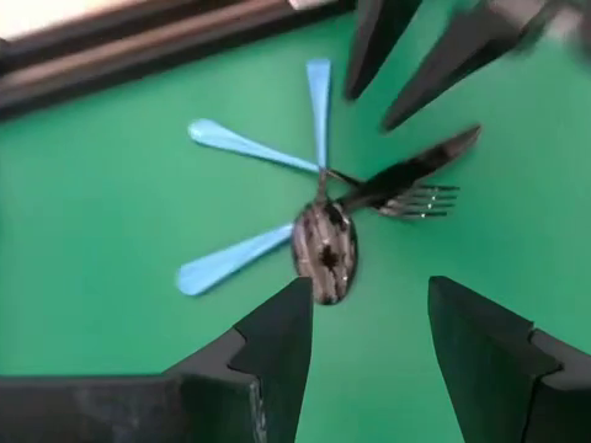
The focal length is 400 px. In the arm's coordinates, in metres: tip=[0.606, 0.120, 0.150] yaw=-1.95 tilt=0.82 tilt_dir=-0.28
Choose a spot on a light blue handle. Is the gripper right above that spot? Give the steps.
Light blue handle: pixel (200, 275)
Spot straight below the gripper: (384, 364)
Offset right in the image ≈ -0.115 m
Offset up in the image ≈ 0.054 m
Image right, in the arm's axes = (cos(yaw), sin(yaw)) = (cos(-1.95), sin(-1.95)) = (-0.370, -0.929)
Image up, in the arm's axes = (-sin(yaw), cos(yaw)) = (0.929, -0.370)
Move = offset right · image right + offset up · image up = -0.115 · (-0.370, -0.929) + 0.054 · (0.929, -0.370) = (0.093, 0.087) m
New position = tip + move = (0.606, 0.120) + (0.093, 0.087) = (0.699, 0.207) m
Distance to move = √(0.093² + 0.087²) = 0.127 m
Lined up (within 0.02 m)? 0.127 ≥ 0.02, so no
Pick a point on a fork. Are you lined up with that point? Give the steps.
Fork: pixel (425, 202)
Spot straight below the gripper: (384, 364)
Offset right in the image ≈ 0.032 m
Offset up in the image ≈ 0.102 m
Image right, in the arm's axes = (cos(yaw), sin(yaw)) = (cos(-1.95), sin(-1.95)) = (-0.370, -0.929)
Image up, in the arm's axes = (-sin(yaw), cos(yaw)) = (0.929, -0.370)
Move = offset right · image right + offset up · image up = 0.032 · (-0.370, -0.929) + 0.102 · (0.929, -0.370) = (0.083, -0.067) m
New position = tip + move = (0.606, 0.120) + (0.083, -0.067) = (0.689, 0.053) m
Distance to move = √(0.083² + (-0.067)²) = 0.107 m
Lined up (within 0.02 m)? 0.107 ≥ 0.02, so no
